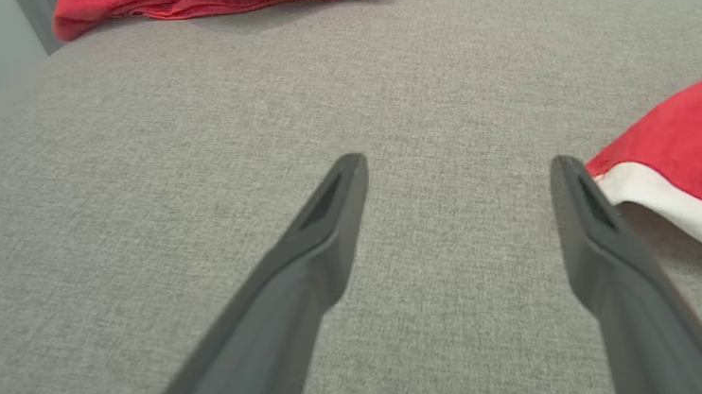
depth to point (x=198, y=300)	20 cm
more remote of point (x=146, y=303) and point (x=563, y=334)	point (x=146, y=303)
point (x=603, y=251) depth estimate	7 cm
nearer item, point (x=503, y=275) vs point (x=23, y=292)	point (x=503, y=275)
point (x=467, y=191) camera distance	21 cm
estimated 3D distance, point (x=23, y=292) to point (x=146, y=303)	5 cm
